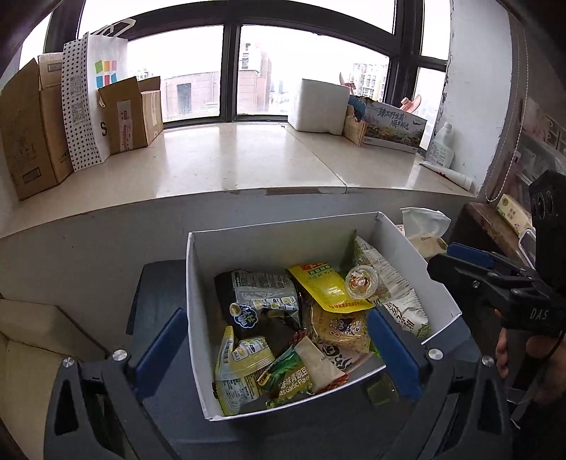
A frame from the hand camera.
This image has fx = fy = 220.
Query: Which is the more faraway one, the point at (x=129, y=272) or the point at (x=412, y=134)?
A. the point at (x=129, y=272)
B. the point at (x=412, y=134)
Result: B. the point at (x=412, y=134)
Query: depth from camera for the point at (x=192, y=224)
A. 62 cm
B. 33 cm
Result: B. 33 cm
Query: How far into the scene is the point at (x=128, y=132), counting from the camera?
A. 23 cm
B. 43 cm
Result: B. 43 cm
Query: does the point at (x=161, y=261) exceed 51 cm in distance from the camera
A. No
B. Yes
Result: A. No
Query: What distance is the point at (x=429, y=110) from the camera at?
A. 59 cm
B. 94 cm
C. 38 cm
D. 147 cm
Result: A. 59 cm
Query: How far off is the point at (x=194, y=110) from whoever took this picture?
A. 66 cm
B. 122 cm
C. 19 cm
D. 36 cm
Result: A. 66 cm
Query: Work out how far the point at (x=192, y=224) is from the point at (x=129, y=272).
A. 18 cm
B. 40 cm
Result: A. 18 cm
